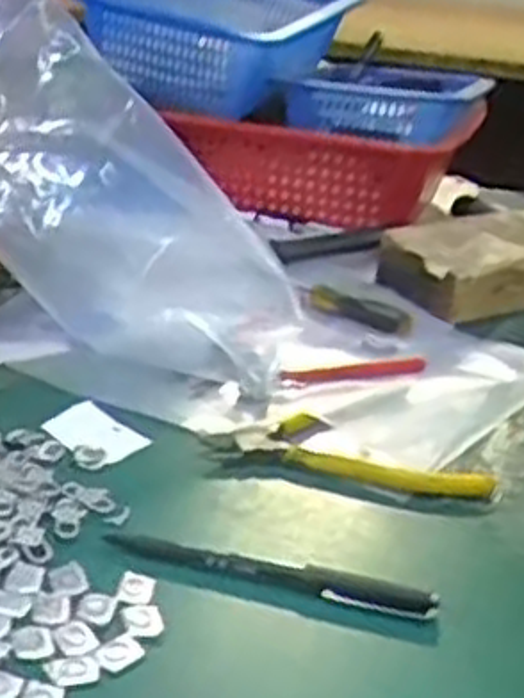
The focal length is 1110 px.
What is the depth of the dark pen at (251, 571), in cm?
50.7
